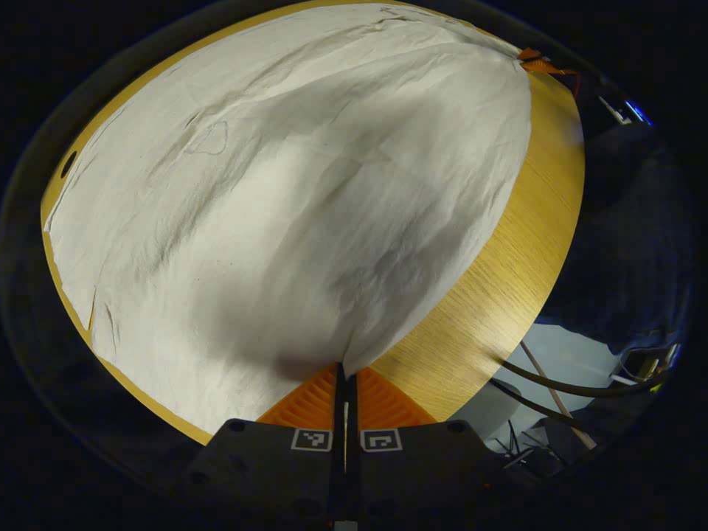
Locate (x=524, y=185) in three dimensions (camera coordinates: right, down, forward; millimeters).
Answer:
(101, -54, 105)

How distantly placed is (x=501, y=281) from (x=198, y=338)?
0.532ft

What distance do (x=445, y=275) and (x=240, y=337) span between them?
105mm

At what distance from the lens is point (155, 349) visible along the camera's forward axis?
3.71 inches

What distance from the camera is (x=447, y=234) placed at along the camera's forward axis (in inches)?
4.09

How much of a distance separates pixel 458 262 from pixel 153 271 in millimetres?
157

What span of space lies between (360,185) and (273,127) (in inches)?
2.28

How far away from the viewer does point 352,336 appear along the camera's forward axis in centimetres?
10.7

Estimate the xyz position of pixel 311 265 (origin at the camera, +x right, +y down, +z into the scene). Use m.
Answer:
(-0.019, 0.000, 0.102)

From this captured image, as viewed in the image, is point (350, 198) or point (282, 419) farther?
point (350, 198)

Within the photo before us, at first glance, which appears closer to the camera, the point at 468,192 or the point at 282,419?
the point at 282,419

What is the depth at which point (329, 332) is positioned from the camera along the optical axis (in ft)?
0.349

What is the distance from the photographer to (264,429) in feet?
0.195

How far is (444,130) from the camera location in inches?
4.04

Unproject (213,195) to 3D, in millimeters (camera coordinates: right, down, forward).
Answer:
(-67, -39, 95)

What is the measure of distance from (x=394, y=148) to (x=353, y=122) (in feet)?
0.090

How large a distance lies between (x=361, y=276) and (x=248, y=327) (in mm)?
61

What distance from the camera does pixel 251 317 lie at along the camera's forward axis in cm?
10.1

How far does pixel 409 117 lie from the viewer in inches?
4.02

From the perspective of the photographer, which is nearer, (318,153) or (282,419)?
(282,419)

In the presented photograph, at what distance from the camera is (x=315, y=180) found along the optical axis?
10.1 centimetres
